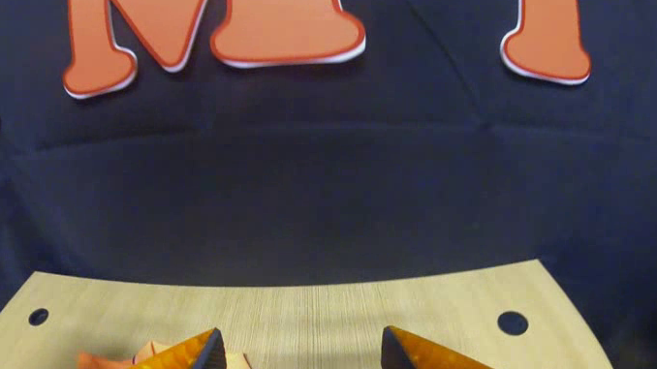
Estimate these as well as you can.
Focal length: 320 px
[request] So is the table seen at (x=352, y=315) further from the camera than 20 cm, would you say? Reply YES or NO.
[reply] YES.
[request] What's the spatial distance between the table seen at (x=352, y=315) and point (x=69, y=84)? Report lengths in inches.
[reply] 23.4 in
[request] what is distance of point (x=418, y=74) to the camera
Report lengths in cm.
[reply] About 33.3 cm from the camera.
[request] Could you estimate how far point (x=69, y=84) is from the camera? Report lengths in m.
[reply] About 0.293 m.
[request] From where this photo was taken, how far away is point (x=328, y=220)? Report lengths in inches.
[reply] Maybe 17.4 in.
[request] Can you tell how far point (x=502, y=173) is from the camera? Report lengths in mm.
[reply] Maybe 410 mm.
